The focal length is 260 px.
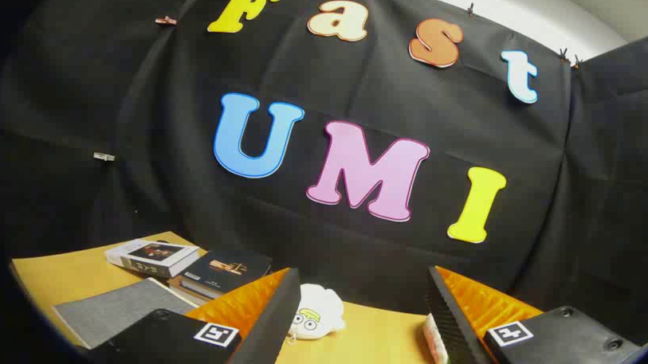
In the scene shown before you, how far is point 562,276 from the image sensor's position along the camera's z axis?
2.006 feet

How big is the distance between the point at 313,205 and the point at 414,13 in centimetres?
96.3

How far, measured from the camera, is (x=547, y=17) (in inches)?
30.32

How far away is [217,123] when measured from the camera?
0.902 m

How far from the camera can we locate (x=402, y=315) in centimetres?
69.9

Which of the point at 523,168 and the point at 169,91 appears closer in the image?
the point at 523,168

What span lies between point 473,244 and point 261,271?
29.17 inches

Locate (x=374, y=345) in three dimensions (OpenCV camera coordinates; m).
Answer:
(0.101, 0.474, 0.527)

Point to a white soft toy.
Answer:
(316, 314)

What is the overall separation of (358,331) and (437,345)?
0.702 feet

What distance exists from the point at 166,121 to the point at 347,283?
99.2 centimetres

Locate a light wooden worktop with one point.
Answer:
[370,362]

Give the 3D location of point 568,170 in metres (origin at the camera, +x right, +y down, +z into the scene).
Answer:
(1.014, -0.031, 0.741)

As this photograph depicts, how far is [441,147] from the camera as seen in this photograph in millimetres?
833

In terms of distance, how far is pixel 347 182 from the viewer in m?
0.865

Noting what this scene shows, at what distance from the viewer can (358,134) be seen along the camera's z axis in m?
0.856

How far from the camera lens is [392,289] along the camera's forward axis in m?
0.863
